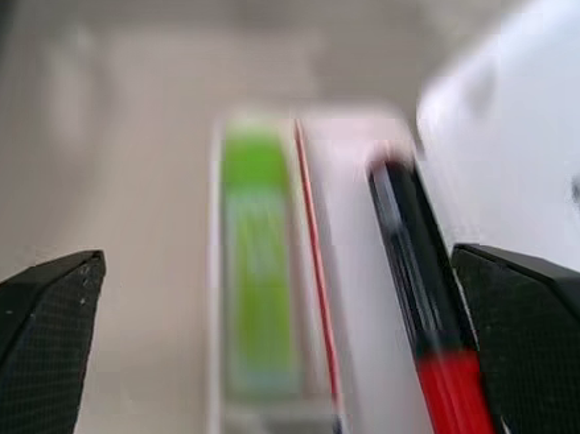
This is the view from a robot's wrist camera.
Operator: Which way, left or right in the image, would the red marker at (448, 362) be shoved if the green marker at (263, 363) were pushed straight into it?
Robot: right
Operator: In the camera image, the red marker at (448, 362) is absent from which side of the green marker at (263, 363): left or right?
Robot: left
